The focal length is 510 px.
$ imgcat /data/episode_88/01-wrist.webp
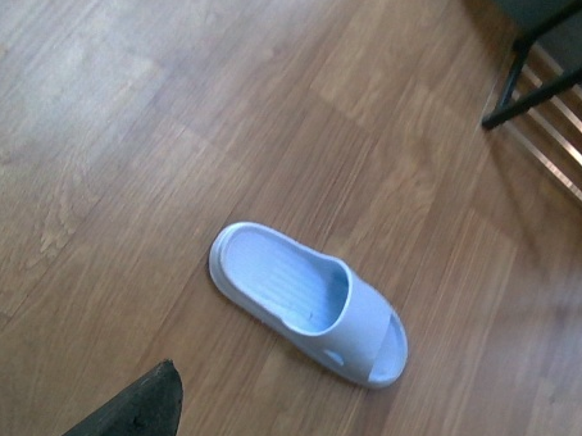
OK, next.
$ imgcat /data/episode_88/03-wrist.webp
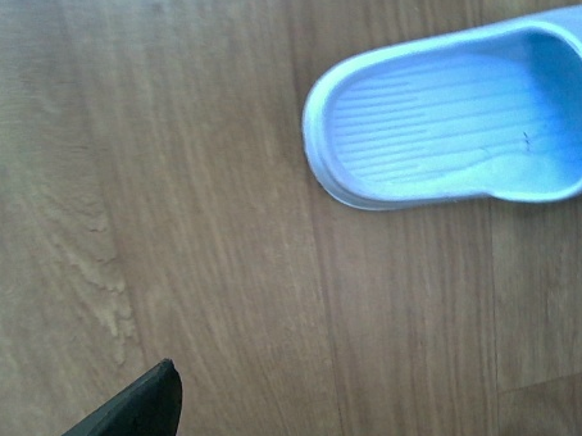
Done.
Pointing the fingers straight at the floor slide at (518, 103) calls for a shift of 9.0 cm to the right and 1.0 cm up.
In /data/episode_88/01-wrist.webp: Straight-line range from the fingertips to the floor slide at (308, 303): 43.6 cm.
